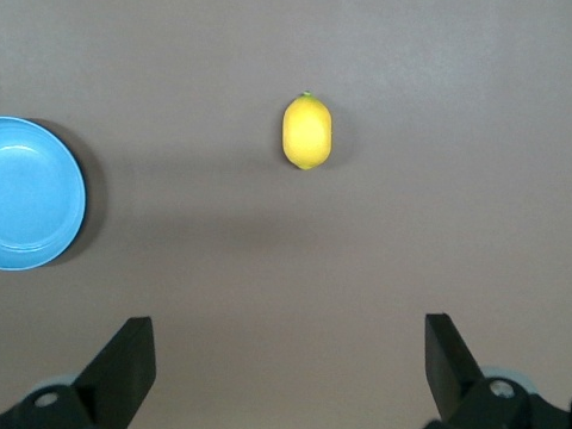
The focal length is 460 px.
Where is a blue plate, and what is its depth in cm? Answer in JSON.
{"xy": [10, 180], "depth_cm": 58.2}
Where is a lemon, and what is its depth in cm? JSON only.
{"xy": [306, 116], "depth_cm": 53.9}
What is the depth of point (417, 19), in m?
0.56
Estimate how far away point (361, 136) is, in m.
0.58
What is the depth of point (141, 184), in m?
0.59
